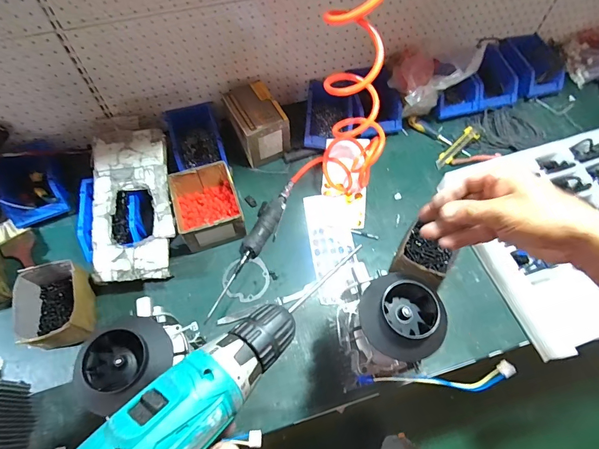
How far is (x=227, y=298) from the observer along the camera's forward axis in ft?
2.539

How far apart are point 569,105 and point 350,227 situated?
0.756 meters

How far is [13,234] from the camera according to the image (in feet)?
2.714

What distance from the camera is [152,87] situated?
2.791 feet

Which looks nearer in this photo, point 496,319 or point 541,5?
point 496,319

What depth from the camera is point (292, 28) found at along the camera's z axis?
2.717ft

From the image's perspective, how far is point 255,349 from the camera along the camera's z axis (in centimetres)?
26.4

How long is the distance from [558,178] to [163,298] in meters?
0.955

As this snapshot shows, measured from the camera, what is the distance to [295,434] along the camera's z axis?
1282 millimetres

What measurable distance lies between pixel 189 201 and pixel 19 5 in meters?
0.458

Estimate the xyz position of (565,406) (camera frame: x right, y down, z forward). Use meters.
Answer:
(0.953, 0.652, 1.317)

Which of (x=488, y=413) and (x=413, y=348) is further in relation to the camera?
(x=488, y=413)

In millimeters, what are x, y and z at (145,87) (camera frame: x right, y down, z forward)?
(-355, -315, 845)

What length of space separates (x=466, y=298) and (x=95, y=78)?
925 millimetres

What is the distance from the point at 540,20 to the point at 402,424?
1.439 metres

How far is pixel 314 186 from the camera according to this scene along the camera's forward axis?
2.977ft

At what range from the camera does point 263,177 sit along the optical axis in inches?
36.21

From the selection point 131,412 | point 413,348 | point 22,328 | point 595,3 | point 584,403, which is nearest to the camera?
point 131,412

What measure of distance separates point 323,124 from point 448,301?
0.553 meters

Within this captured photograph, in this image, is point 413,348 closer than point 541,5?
Yes

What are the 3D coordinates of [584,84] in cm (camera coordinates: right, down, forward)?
(83.1, -40.8, 106.9)

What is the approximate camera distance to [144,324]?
442mm

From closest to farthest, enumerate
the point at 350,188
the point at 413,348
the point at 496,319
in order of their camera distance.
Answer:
1. the point at 413,348
2. the point at 496,319
3. the point at 350,188
